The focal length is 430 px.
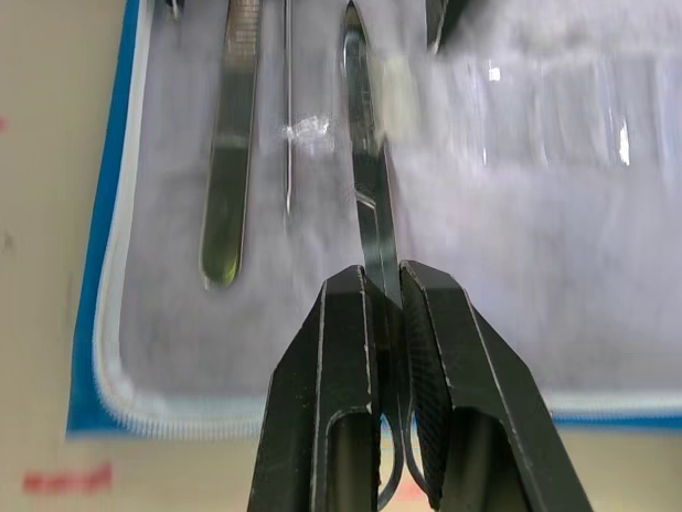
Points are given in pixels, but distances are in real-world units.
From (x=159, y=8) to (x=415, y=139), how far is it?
0.283 ft

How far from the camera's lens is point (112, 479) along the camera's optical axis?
0.378 ft

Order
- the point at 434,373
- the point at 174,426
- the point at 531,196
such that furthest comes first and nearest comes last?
the point at 531,196
the point at 174,426
the point at 434,373

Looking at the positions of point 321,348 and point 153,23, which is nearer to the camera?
point 321,348

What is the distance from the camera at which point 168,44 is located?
124 millimetres

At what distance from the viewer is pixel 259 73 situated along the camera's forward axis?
0.13 metres

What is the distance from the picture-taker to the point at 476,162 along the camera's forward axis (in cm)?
13.1

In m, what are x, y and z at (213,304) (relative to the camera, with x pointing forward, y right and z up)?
(0.116, -0.034, -0.013)

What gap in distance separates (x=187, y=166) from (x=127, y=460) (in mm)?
81

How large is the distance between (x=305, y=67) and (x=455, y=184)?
5.7cm

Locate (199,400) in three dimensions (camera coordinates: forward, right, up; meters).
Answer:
(0.112, -0.037, -0.037)

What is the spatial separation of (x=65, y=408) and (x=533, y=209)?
0.14 m

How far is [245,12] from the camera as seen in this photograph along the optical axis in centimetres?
12.7

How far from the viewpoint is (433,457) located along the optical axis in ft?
0.21

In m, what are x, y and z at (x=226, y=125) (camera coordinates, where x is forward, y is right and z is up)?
(0.122, -0.032, 0.037)

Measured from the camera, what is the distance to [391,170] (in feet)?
0.42

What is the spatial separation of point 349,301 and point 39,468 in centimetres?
10.3

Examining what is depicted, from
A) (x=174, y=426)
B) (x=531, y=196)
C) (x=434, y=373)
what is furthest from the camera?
(x=531, y=196)

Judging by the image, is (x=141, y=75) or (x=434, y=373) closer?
(x=434, y=373)

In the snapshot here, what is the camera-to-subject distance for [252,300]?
117mm

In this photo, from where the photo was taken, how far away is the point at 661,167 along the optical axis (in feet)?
0.45

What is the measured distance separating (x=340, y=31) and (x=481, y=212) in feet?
0.23

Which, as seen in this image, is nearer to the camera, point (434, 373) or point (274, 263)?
point (434, 373)
